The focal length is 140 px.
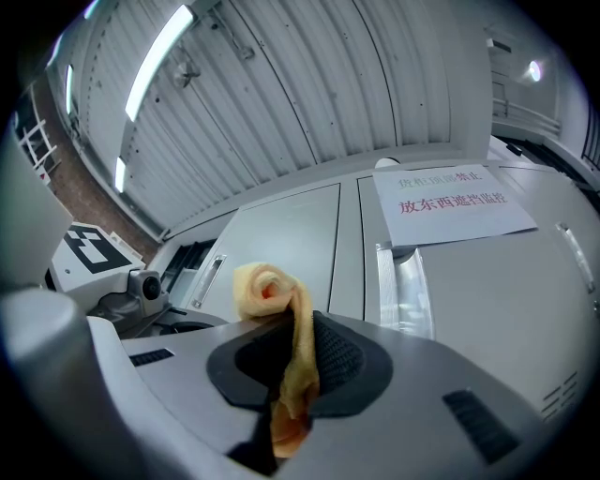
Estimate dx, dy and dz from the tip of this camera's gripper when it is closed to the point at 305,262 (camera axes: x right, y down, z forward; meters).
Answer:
(0.010, -0.027, 0.062)

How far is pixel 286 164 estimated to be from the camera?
4.454 ft

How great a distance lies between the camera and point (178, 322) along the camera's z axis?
3.53 inches

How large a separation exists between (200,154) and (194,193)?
2.709 ft

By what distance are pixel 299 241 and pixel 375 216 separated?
0.106 metres

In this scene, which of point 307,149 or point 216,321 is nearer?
point 216,321

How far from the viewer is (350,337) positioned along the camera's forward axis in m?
0.065

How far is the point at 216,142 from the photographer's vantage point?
1222 millimetres

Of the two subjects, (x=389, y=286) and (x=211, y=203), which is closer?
(x=389, y=286)

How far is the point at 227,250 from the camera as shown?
0.882 ft

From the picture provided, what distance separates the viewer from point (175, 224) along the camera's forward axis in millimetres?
2936

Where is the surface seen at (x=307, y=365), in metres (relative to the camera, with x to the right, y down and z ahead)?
(0.003, 0.092, 0.086)

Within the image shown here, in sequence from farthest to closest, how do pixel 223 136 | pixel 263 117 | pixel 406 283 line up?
1. pixel 223 136
2. pixel 263 117
3. pixel 406 283

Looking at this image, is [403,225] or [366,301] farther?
[403,225]

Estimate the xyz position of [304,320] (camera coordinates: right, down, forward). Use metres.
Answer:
(0.001, 0.058, 0.098)

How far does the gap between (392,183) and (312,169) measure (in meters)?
1.235

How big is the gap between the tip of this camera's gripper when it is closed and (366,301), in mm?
63

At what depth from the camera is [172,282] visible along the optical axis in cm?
209.3

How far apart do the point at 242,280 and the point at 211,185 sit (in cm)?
223.3

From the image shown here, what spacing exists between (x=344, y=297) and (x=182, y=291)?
2.777 m

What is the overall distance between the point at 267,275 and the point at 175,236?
4152 millimetres

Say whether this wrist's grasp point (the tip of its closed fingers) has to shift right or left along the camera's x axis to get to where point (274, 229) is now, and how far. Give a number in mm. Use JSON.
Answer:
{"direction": "left", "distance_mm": 42}

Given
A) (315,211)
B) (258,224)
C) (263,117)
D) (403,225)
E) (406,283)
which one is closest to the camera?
(406,283)

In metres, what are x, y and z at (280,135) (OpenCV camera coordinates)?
(-0.199, -0.975, 1.126)

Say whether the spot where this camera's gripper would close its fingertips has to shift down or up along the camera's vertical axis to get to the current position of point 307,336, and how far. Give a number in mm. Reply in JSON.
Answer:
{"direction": "down", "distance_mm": 18}

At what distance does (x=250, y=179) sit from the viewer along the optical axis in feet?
5.192

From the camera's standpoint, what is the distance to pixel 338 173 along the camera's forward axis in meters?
1.128
